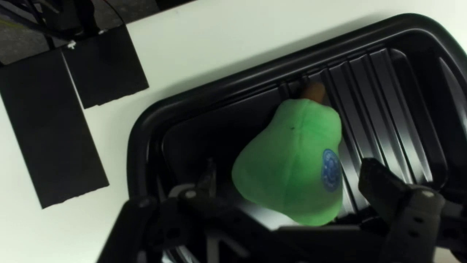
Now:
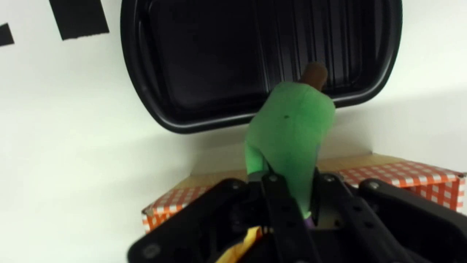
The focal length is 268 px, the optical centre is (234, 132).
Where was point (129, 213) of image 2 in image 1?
out of view
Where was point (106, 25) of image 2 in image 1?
[106, 179]
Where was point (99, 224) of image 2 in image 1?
out of view
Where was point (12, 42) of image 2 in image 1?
out of view
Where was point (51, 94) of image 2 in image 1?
out of view
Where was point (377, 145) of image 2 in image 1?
out of view
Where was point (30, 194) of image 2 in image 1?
out of view
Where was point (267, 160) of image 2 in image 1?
on the gripper
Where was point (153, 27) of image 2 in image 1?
[173, 171]
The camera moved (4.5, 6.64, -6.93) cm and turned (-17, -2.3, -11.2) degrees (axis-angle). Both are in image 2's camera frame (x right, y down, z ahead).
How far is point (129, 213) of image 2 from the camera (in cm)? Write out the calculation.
Match in image 1: out of view, so can't triangulate
Depth by eye ≈ 34.7 cm
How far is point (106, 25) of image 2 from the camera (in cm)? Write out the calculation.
Match in image 1: (106, 179)
Lens distortion: small
Corrected for the turn = (106, 179) rotated by (17, 2.3, 11.2) degrees = (119, 75)
Shift in y = 75 - 25 = 50 px
Pixels from centre = 75 - 132 = -57 px
Depth = (focal length · move down - pixels from centre · move ahead) / shift = (268 · 6.64 - (-57) · (-6.93)) / 50 = (1779.52 - 395.01) / 50 = 1384.51 / 50 = 27.7 cm
